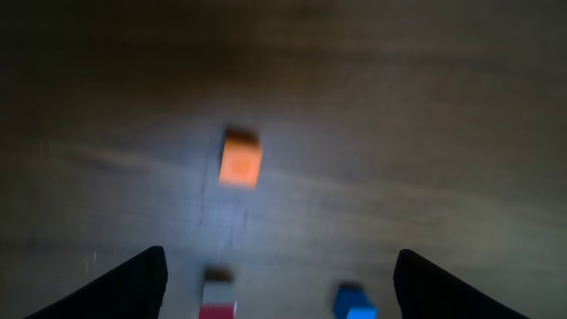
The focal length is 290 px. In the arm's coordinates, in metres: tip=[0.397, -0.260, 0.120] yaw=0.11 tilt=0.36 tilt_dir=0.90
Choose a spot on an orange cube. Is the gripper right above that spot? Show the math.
Orange cube: at (240, 161)
Where the gripper would land: (248, 181)
Gap right in the picture: about -0.005 m
Gap up in the picture: about 0.014 m
Picture right, in the arm's axes = (cos(yaw), sin(yaw)) = (cos(0.11), sin(0.11)) = (0.994, 0.110)
Picture up, in the arm's axes = (-sin(yaw), cos(yaw)) = (-0.110, 0.994)
Move = gap right * picture right + gap up * picture up = -0.005 * (0.994, 0.110) + 0.014 * (-0.110, 0.994) = (-0.007, 0.013) m
Target = tip + move = (0.397, -0.260) + (-0.007, 0.013) = (0.390, -0.247) m
Length of the move = sqrt((-0.007)^2 + 0.013^2) = 0.015 m
Lined up (within 0.02 m)? 0.015 < 0.02, so yes
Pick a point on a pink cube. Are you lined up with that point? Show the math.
Pink cube: at (218, 299)
Where the gripper would land: (248, 181)
Gap right in the picture: about -0.024 m
Gap up in the picture: about -0.094 m
Picture right, in the arm's axes = (cos(yaw), sin(yaw)) = (cos(0.11), sin(0.11)) = (0.994, 0.110)
Picture up, in the arm's axes = (-sin(yaw), cos(yaw)) = (-0.110, 0.994)
Move = gap right * picture right + gap up * picture up = -0.024 * (0.994, 0.110) + (-0.094) * (-0.110, 0.994) = (-0.014, -0.096) m
Target = tip + move = (0.397, -0.260) + (-0.014, -0.096) = (0.383, -0.356) m
Length of the move = sqrt((-0.014)^2 + (-0.096)^2) = 0.097 m
Lined up (within 0.02 m)? 0.097 >= 0.02, so no
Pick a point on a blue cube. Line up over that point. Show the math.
Blue cube: at (356, 303)
Where the gripper would land: (248, 181)
Gap right in the picture: about 0.090 m
Gap up in the picture: about -0.116 m
Picture right, in the arm's axes = (cos(yaw), sin(yaw)) = (cos(0.11), sin(0.11)) = (0.994, 0.110)
Picture up, in the arm's axes = (-sin(yaw), cos(yaw)) = (-0.110, 0.994)
Move = gap right * picture right + gap up * picture up = 0.090 * (0.994, 0.110) + (-0.116) * (-0.110, 0.994) = (0.102, -0.105) m
Target = tip + move = (0.397, -0.260) + (0.102, -0.105) = (0.499, -0.365) m
Length of the move = sqrt(0.102^2 + (-0.105)^2) = 0.146 m
Lined up already (within 0.02 m)? 0.146 >= 0.02, so no
